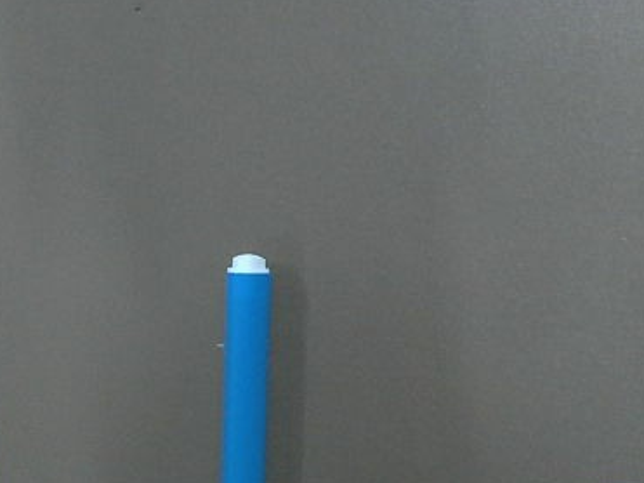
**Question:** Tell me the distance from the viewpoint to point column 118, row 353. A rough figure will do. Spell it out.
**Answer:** two hundred ninety-eight millimetres

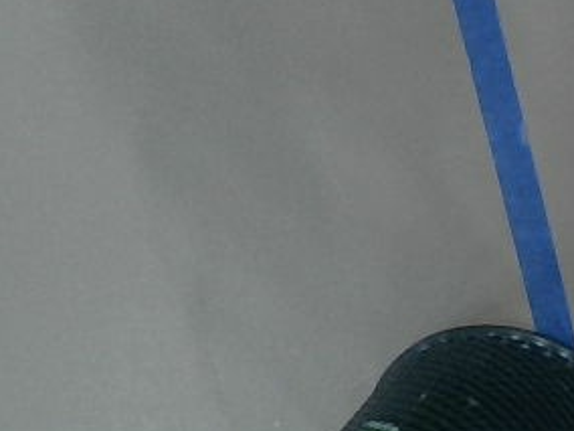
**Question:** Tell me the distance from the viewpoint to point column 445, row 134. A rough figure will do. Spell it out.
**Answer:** two hundred thirty-one millimetres

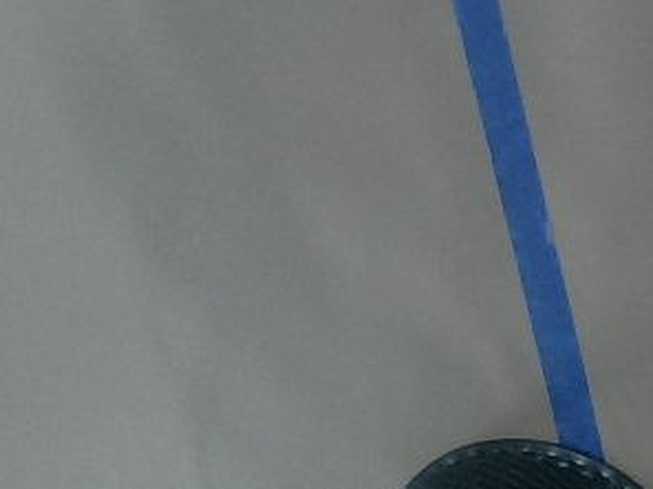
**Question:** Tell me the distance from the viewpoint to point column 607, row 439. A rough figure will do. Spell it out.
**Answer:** two hundred twenty-seven millimetres

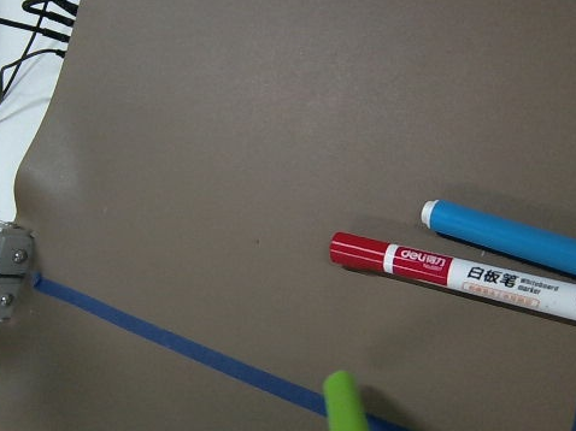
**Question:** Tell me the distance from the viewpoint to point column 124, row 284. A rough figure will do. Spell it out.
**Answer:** three hundred seventy-six millimetres

